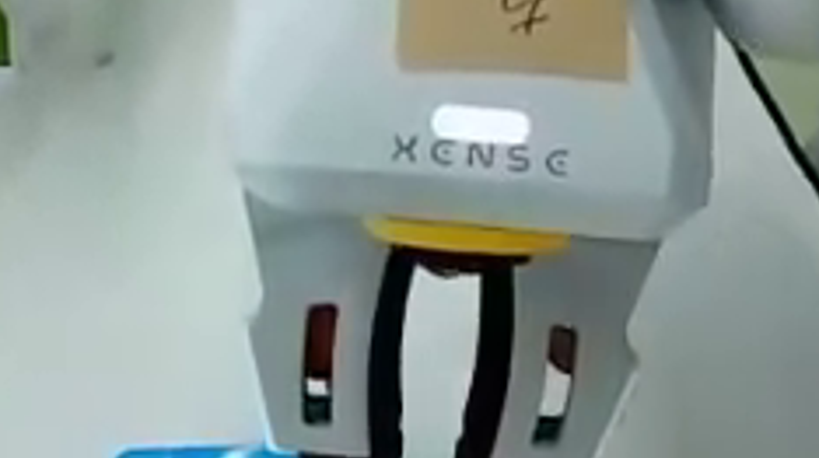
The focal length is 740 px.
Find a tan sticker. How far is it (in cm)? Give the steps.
Location: (516, 8)
Opposite edges: (401, 2), (629, 15)
Size in pixels = sqrt((629 - 401)**2 + (15 - 2)**2) = 228 px
True size ~ 2.6 cm
Depth = focal length * true size / size in pixels = 740 * 2.6 / 228 = 8.4 cm
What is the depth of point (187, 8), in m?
0.579
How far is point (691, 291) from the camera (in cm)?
36.3
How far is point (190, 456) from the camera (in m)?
0.288
